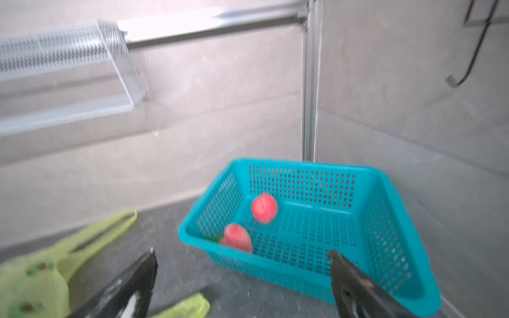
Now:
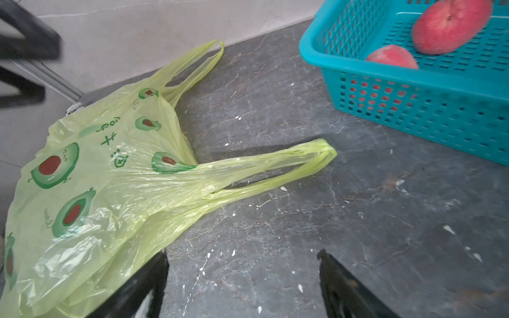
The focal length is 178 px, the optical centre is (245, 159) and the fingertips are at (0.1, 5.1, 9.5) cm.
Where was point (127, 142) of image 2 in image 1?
out of view
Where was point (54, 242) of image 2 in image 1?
out of view
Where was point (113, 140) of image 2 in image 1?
out of view
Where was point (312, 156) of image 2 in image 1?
[193, 311]
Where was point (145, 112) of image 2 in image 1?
[27, 293]
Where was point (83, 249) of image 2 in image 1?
out of view
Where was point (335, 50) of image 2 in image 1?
[204, 229]
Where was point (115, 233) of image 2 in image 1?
out of view
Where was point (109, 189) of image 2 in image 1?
out of view
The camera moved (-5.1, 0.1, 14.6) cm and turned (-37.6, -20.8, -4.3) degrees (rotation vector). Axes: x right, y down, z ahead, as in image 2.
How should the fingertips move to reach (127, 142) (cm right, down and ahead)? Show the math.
In image 1: out of view, so can't triangulate
Depth by eye: about 22.8 cm
Right of the camera: about -15.1 cm
Down from the camera: about -2.0 cm
Offset = (right, down, depth) - fingertips = (-15.1, -2.0, 22.8) - (0.1, 5.1, 9.5) = (-15.2, -7.1, 13.3) cm
Between the fingers? no
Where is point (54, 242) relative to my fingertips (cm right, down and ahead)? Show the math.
In image 1: out of view, so can't triangulate
Depth by eye: about 18.3 cm
Right of the camera: about -19.6 cm
Down from the camera: about 8.0 cm
Offset = (right, down, depth) - fingertips = (-19.6, 8.0, 18.3) - (0.1, 5.1, 9.5) = (-19.7, 2.9, 8.8) cm
Between the fingers? no
